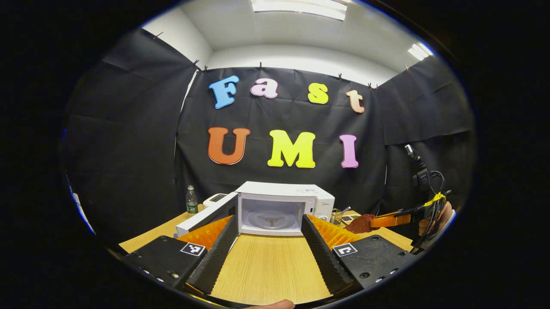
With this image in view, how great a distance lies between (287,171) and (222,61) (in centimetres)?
133.2

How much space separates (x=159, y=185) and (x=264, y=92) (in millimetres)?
1096

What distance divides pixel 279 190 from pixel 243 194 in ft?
0.532

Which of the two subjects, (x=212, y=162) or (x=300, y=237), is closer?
(x=300, y=237)

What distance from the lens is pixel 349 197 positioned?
89.8 cm

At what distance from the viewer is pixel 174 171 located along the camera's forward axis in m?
0.797

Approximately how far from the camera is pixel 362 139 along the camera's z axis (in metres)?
0.927

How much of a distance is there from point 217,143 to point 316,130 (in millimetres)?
714

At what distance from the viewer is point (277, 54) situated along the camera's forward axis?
1066 millimetres

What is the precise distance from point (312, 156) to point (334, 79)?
87.7cm

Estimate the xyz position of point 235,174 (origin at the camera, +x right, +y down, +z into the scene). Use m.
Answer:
(-0.254, 0.138, 0.897)

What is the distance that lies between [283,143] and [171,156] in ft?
2.645

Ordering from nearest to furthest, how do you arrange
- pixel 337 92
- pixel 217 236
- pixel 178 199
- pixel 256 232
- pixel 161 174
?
pixel 217 236
pixel 256 232
pixel 161 174
pixel 178 199
pixel 337 92

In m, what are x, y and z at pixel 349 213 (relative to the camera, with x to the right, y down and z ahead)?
(0.500, 0.423, 0.718)

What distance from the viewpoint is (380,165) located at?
35.22 inches

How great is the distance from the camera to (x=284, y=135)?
37.27 inches

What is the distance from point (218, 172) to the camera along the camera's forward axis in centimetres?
88.6

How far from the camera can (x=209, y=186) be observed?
34.05 inches

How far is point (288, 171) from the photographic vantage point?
91.6 centimetres

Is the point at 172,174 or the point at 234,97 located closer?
the point at 172,174

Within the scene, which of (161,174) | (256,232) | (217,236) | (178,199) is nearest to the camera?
(217,236)

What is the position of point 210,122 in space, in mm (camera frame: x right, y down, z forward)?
(-461, -278, 915)

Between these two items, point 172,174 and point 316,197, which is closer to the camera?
point 316,197
